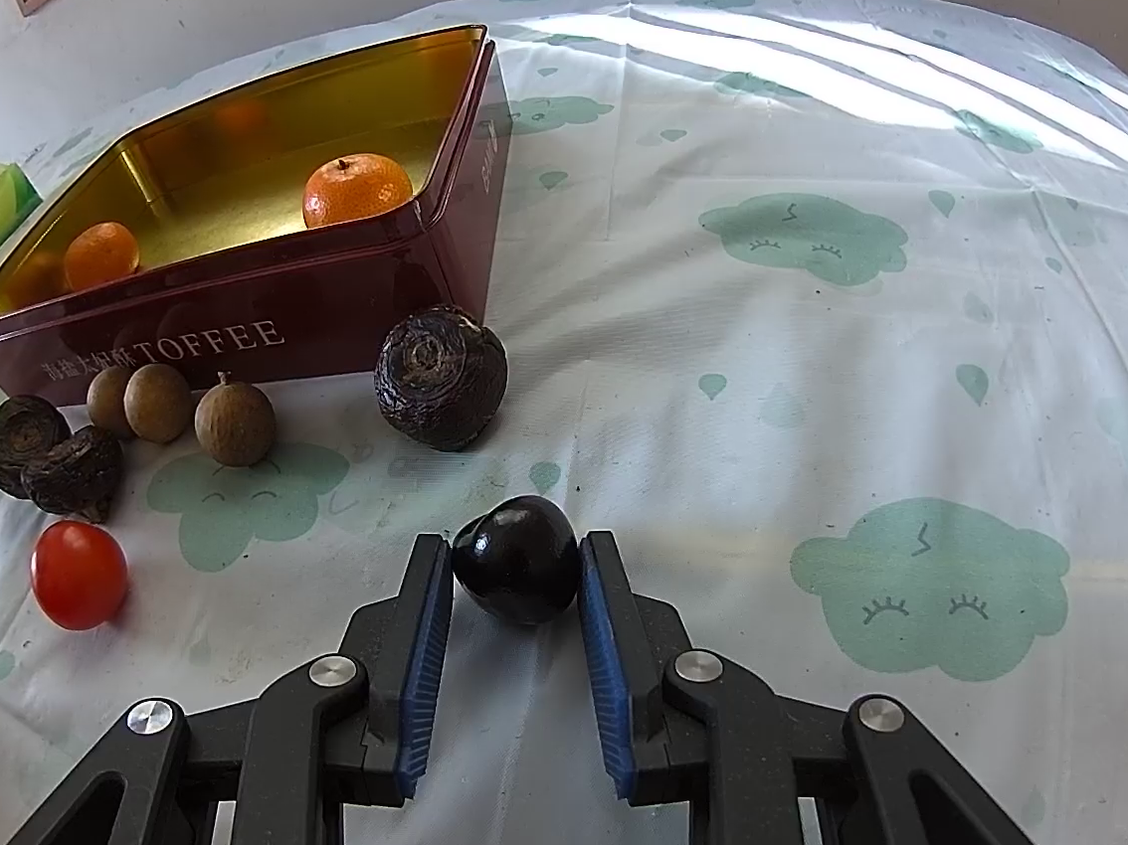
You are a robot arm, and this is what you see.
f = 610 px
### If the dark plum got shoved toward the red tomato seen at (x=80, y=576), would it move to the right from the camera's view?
no

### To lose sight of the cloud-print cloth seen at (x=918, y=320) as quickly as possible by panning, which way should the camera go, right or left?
left

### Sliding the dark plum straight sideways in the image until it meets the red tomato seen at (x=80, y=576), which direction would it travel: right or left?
left

